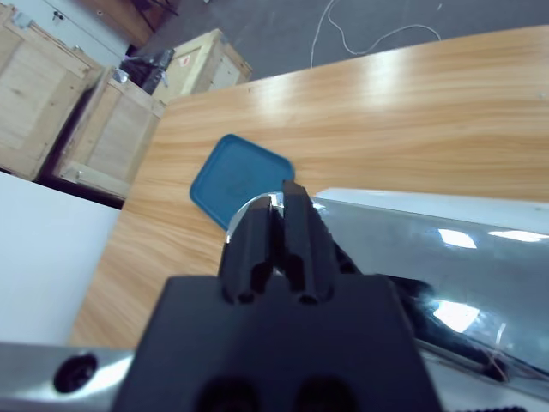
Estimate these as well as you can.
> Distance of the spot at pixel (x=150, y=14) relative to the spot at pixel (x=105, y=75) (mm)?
approx 2609 mm
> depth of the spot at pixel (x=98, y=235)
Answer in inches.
It's about 27.6 in away.
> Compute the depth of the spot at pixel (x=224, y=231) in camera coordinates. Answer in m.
0.452 m from the camera.
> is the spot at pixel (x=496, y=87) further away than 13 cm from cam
Yep
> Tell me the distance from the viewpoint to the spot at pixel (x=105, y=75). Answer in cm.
117.0 cm from the camera.
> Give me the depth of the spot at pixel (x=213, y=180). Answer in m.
It's roughly 0.504 m from the lens.
